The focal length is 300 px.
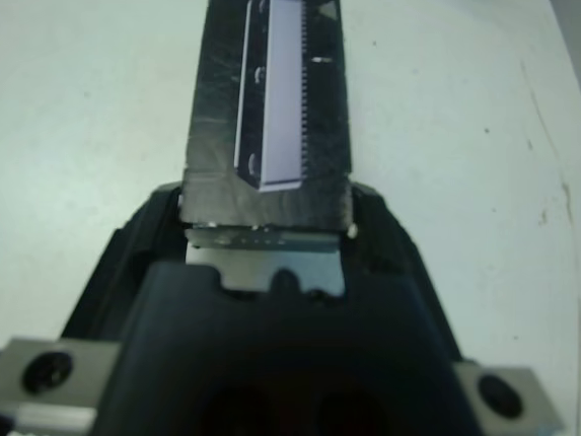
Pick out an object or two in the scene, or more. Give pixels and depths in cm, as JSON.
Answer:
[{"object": "lid", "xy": [263, 122], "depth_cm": 10.1}]

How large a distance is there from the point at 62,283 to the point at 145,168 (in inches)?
2.59

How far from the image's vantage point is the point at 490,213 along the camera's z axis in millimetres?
185

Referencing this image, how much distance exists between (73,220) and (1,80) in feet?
0.31

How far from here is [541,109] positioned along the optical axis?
229 millimetres

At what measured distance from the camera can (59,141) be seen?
0.14m

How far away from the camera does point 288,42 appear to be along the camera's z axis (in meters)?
0.11

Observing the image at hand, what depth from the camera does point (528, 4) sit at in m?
0.28

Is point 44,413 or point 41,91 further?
point 41,91

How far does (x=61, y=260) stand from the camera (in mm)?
126

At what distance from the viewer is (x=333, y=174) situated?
9.7 cm

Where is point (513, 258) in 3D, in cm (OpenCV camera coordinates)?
(12.6, 2.3, 18.0)

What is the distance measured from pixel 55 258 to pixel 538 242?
26.0cm

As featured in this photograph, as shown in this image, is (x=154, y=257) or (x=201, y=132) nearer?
(x=154, y=257)

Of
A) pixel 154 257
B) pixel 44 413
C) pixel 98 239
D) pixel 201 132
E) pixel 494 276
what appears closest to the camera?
pixel 44 413

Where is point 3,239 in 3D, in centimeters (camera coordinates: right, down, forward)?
(-12.8, 1.0, 12.2)

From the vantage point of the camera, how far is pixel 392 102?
0.646 feet
